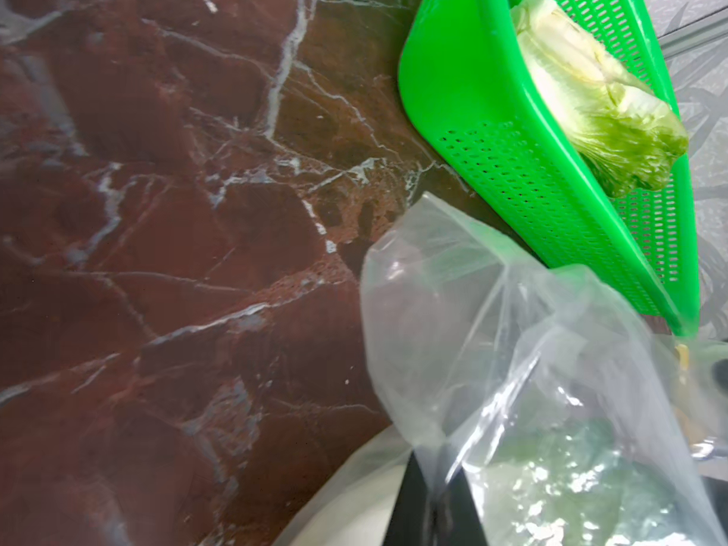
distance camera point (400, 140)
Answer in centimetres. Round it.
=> Relative to the camera, point (400, 140) sits at a depth of 24 cm.
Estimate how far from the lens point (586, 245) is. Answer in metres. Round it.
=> Point (586, 245) appears at a camera distance of 0.26 m.
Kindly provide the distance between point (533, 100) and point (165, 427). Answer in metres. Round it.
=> The direct distance between point (533, 100) and point (165, 427) works out to 0.18 m.
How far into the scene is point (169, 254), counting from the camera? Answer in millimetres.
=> Looking through the camera, point (169, 254) is about 163 mm away.
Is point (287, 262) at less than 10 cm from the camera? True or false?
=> False
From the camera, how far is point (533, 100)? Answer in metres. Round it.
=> Point (533, 100) appears at a camera distance of 0.16 m.
